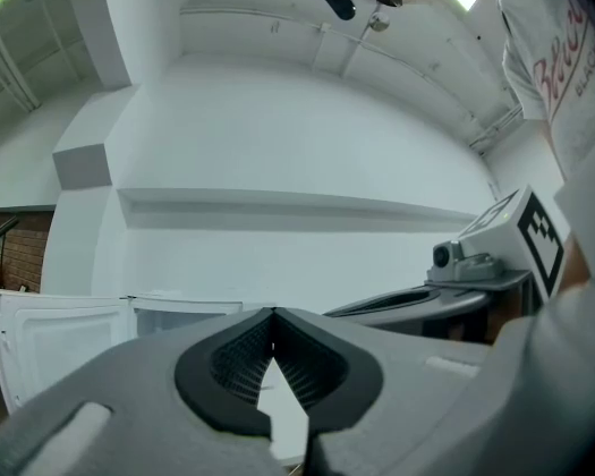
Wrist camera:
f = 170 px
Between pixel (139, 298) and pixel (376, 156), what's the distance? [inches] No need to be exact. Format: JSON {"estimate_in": 59}
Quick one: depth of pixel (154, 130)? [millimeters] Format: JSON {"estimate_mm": 676}
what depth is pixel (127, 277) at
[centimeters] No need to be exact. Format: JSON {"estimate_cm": 61}
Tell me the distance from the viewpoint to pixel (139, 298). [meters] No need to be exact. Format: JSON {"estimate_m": 0.36}
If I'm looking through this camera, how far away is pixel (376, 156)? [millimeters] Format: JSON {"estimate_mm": 1133}
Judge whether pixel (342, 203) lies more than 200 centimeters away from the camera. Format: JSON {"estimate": false}
